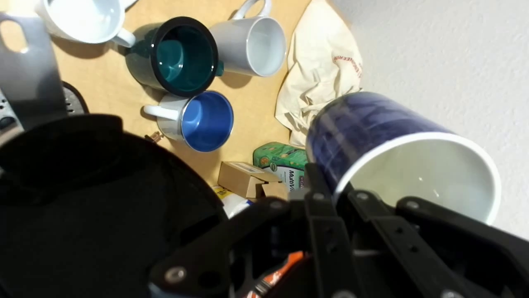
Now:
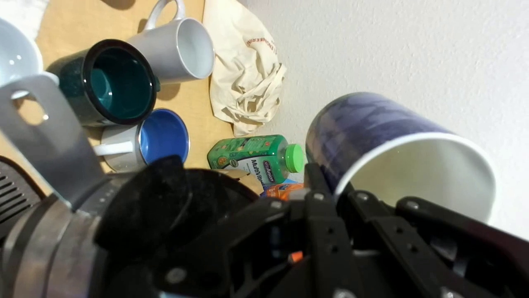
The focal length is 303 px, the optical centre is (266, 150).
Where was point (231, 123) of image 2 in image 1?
[290, 130]
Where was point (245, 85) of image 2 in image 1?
[314, 97]
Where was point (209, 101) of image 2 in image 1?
[275, 102]
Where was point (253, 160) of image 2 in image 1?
[290, 171]
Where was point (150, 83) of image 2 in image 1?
[212, 66]
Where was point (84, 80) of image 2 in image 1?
[152, 45]
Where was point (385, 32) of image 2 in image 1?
[489, 89]
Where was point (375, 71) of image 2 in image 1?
[462, 127]
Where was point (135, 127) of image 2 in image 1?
[186, 100]
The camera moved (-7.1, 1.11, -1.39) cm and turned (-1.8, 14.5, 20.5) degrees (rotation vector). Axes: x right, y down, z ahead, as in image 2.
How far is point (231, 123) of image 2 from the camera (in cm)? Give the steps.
Match in image 1: (290, 130)
Lens distortion: small
Corrected for the turn = (290, 130) rotated by (1.8, -14.5, -20.5) degrees = (204, 127)
Shift in x = 204 - 231 = -27 px
Pixels from centre = 204 - 266 = -62 px
Depth = (focal length * move right - pixels from centre * move ahead) / shift = (303 * (-7.1) - (-62) * (-1.39)) / (-27) = (-2151.3 - 86.18) / (-27) = -2237.48 / (-27) = 82.9 cm
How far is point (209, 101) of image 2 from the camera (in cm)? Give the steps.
Match in image 1: (275, 102)
Lens distortion: small
Corrected for the turn = (275, 102) rotated by (1.8, -14.5, -20.5) degrees = (179, 105)
Shift in x = 179 - 209 = -30 px
Pixels from centre = 179 - 266 = -87 px
Depth = (focal length * move right - pixels from centre * move ahead) / shift = (303 * (-7.1) - (-87) * (-1.39)) / (-30) = (-2151.3 - 120.93) / (-30) = -2272.23 / (-30) = 75.7 cm
